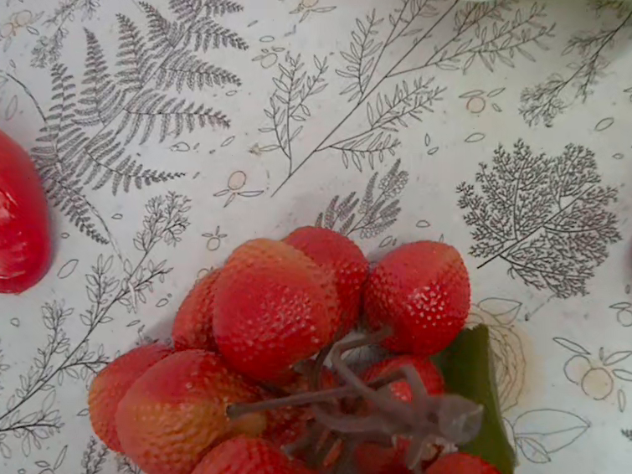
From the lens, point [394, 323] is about 0.181 m away.
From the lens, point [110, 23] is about 0.313 m away.
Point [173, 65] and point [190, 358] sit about 0.162 m from each other.
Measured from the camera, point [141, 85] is 0.295 m away.
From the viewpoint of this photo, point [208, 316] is 0.201 m away.
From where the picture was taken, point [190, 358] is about 0.173 m away.
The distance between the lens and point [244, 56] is 0.277 m.
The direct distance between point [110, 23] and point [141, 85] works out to 0.042 m.
